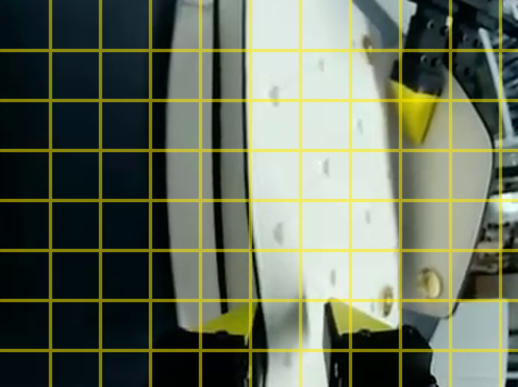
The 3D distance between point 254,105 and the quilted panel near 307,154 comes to 3.2 cm.
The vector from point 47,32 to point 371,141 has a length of 17.1 cm.
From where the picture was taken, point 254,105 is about 10.7 cm away.
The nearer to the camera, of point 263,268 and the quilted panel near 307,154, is point 263,268.
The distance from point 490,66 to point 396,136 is 256.4 cm.
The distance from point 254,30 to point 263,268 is 8.6 cm.
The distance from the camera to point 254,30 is 10.8 cm.
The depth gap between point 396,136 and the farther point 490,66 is 167.0 cm.
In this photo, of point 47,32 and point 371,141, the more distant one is point 371,141.
